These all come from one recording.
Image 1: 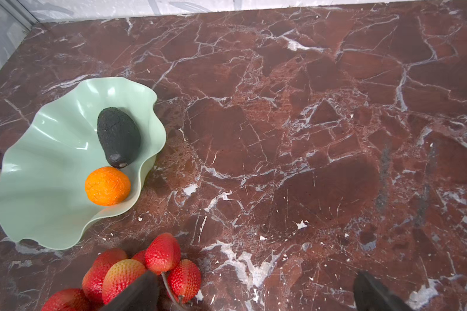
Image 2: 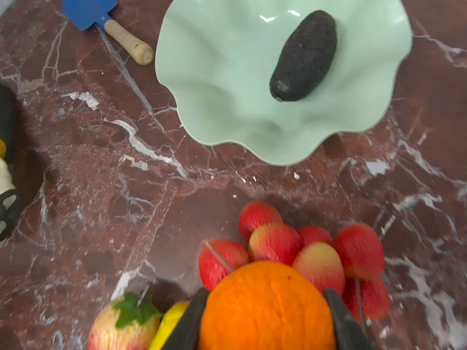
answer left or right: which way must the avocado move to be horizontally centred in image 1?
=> right
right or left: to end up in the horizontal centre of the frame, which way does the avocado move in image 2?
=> left
